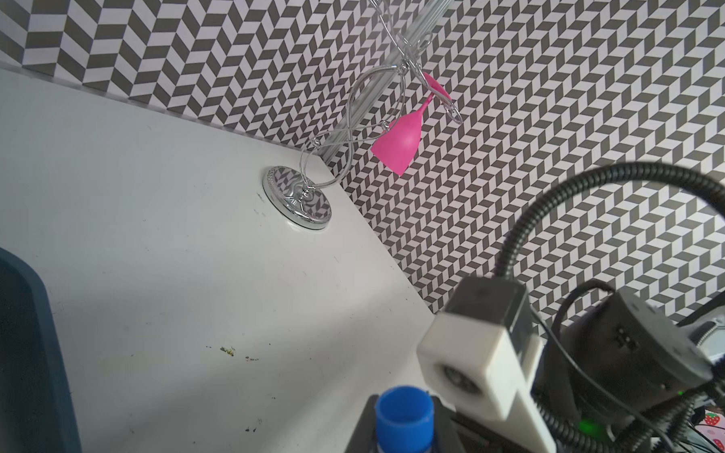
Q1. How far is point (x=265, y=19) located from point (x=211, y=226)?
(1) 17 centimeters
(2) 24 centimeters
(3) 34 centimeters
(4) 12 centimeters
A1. 3

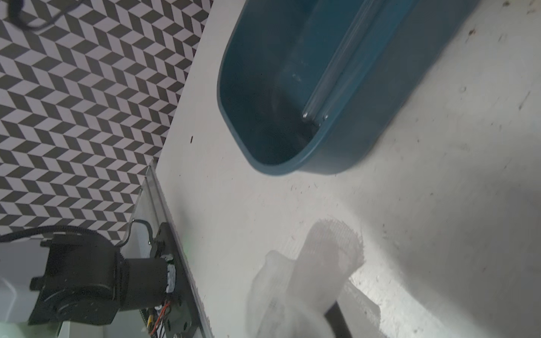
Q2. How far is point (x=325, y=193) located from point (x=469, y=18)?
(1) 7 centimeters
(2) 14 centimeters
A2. 2

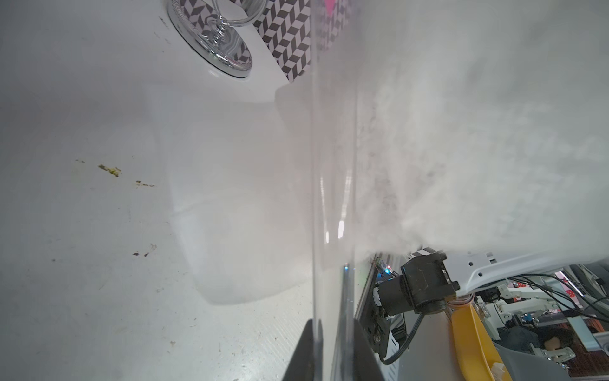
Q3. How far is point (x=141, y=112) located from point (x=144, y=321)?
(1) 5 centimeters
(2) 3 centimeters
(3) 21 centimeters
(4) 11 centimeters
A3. 3

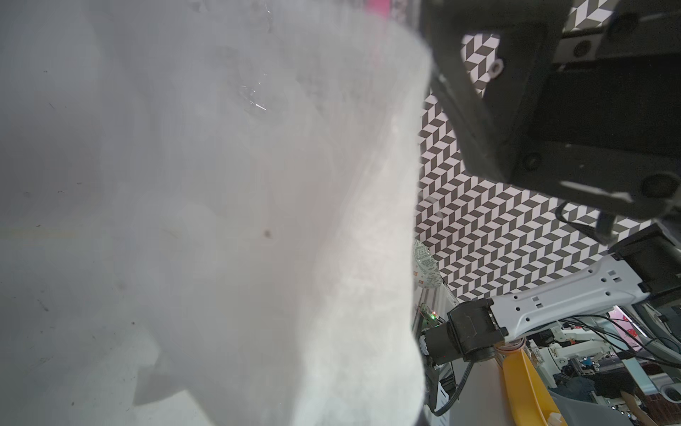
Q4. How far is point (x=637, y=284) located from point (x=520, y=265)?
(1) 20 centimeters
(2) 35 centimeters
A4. 2

